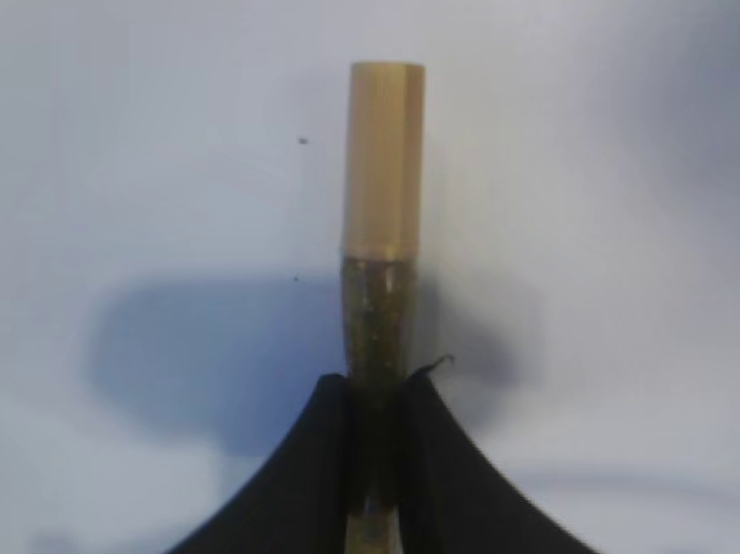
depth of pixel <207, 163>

11.7 centimeters.

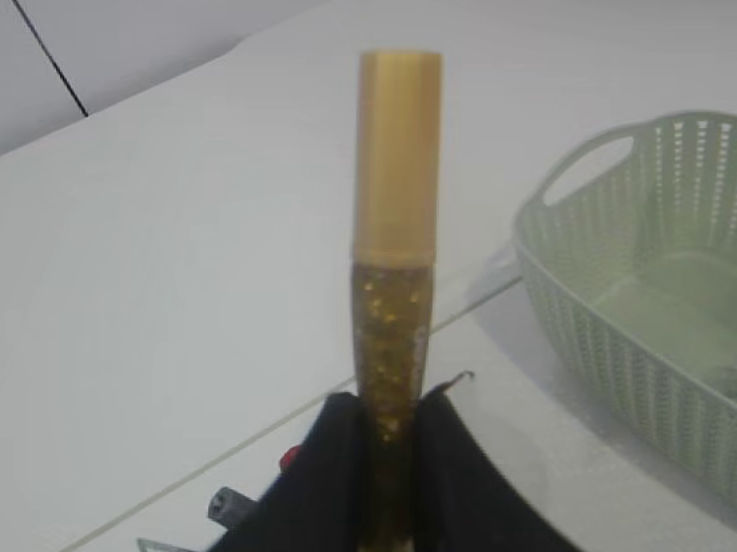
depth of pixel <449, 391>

37.9 centimeters.

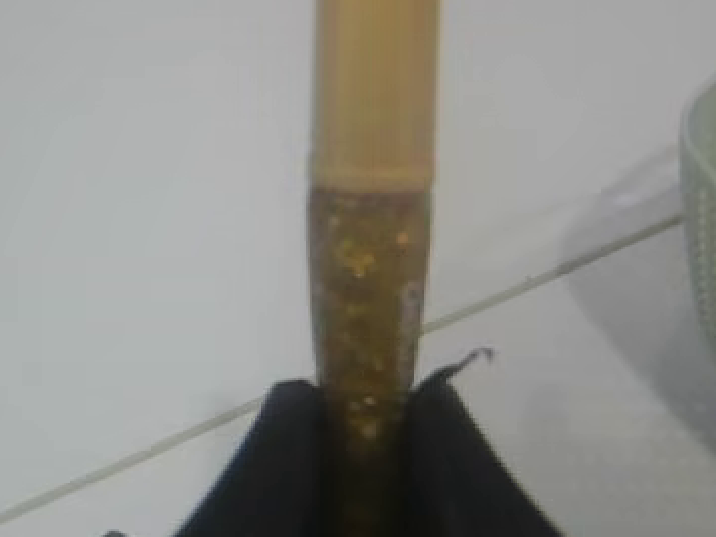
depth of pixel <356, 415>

10.7 centimeters.

